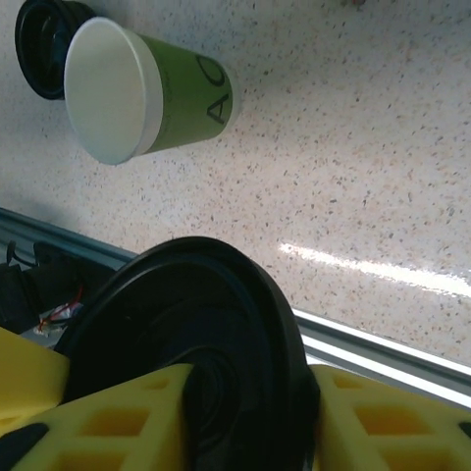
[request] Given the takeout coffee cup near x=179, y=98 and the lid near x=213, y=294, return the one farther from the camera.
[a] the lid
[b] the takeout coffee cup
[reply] b
